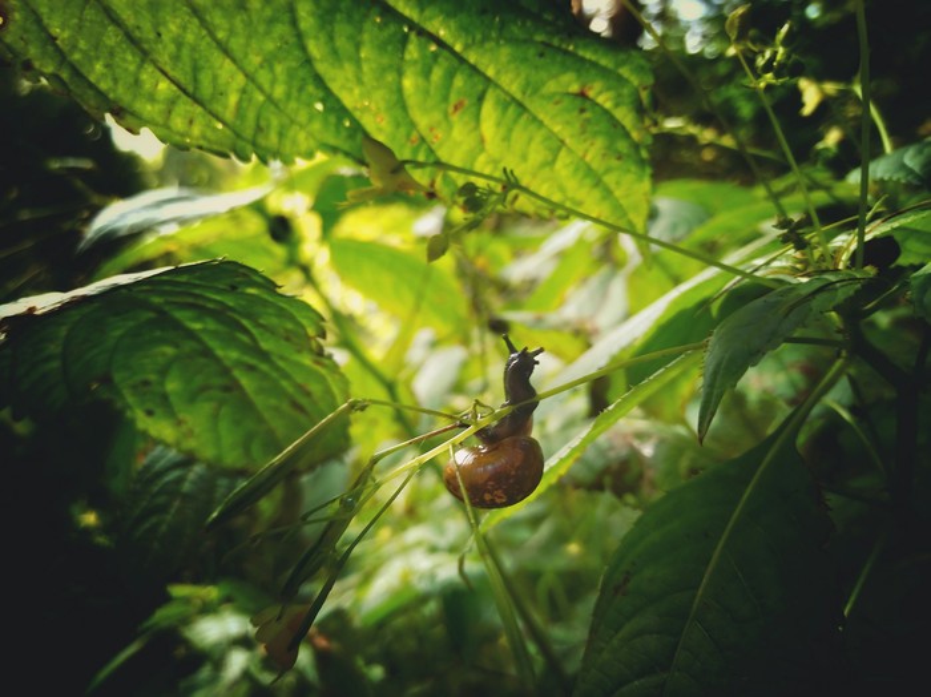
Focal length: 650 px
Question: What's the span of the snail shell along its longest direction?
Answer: Approx. 0.017 metres.

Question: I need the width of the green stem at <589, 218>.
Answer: Approx. 0.001 metres.

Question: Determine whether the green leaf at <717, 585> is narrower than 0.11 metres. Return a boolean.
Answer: True

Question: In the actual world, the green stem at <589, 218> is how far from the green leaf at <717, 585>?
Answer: Approx. 0.073 metres.

